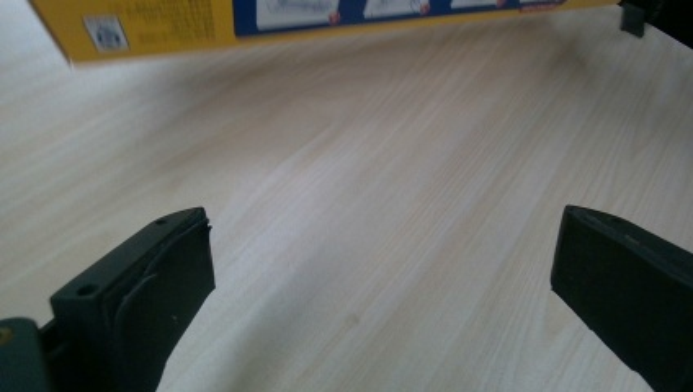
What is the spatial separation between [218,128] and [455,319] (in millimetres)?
157

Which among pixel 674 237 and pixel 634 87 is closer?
pixel 674 237

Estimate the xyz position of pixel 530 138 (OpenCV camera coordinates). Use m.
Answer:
(0.123, -0.039, 0.236)

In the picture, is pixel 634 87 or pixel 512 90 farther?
pixel 634 87

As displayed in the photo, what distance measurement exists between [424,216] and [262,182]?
3.45 inches

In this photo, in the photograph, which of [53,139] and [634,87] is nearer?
[53,139]

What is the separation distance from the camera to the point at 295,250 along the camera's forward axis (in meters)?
0.170

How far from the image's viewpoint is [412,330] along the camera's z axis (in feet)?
0.534

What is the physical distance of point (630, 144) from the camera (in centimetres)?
25.2

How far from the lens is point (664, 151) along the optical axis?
25.5 cm

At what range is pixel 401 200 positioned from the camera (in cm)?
19.4

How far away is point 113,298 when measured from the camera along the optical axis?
2.25 inches

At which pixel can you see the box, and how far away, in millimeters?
(247, 22), 175 millimeters

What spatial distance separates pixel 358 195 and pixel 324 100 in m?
0.066

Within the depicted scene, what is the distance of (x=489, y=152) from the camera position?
0.223 m

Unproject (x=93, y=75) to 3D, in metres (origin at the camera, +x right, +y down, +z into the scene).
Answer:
(-0.138, -0.066, 0.192)

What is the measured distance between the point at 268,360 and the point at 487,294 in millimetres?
110

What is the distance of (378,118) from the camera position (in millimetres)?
218
